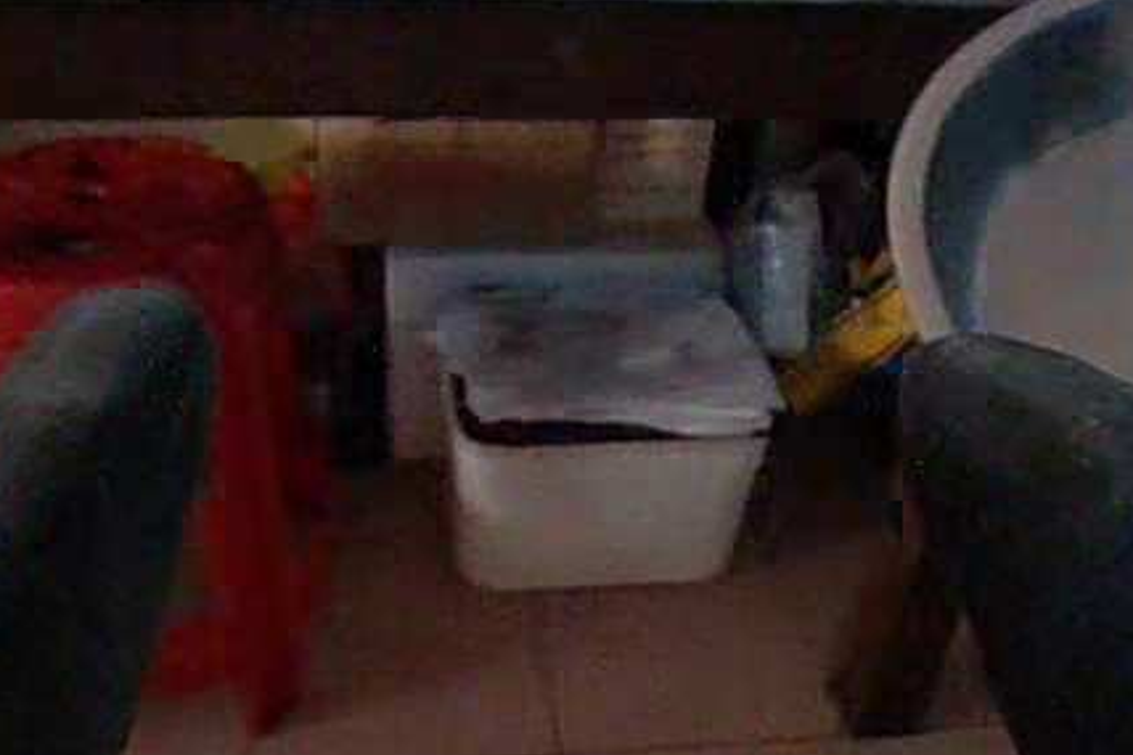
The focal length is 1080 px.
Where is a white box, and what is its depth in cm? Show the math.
Location: (570, 515)
Edges: (456, 502), (738, 521)
Size in pixels = sqrt((738 - 456)^2 + (521 - 502)^2) = 283 px
Physical size ≈ 28.7 cm
Depth = focal length * physical size / size in pixels = 1080 * 28.7 / 283 = 109.5 cm
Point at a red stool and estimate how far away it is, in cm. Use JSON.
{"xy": [17, 234], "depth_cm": 82.7}
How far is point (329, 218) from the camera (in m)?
1.146
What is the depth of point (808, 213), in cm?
113.5
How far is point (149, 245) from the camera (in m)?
0.824
